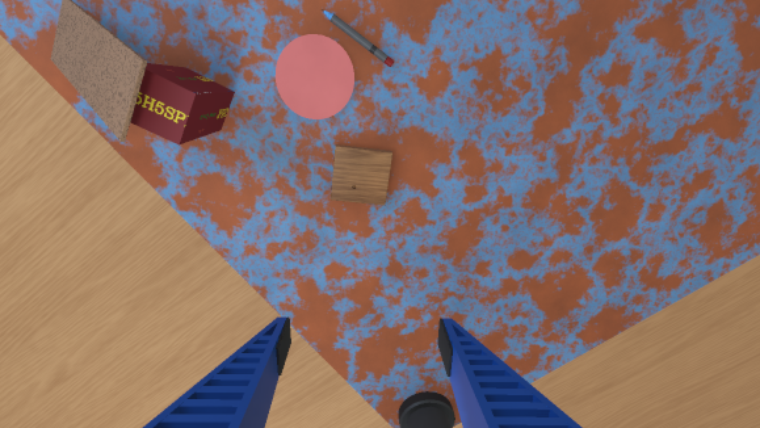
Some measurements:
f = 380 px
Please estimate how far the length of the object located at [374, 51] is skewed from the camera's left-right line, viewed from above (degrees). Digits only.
35
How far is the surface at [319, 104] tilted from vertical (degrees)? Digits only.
90
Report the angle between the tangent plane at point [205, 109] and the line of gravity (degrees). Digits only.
0
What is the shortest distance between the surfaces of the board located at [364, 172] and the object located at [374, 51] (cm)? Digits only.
9
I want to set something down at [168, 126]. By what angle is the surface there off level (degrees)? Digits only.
0
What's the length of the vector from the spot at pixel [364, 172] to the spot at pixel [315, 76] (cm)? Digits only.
12
